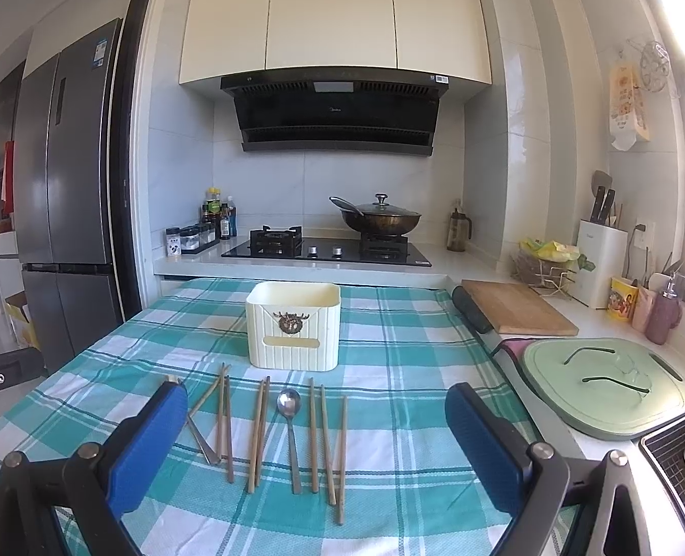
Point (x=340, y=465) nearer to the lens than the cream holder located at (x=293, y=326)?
yes
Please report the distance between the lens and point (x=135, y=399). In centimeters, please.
39.2 centimeters
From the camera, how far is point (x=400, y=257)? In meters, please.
1.142 meters
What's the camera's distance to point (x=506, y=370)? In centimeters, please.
48.7 centimeters
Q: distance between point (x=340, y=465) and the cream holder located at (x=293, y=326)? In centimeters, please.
24.0 centimeters
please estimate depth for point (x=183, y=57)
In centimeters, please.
94.5 centimeters
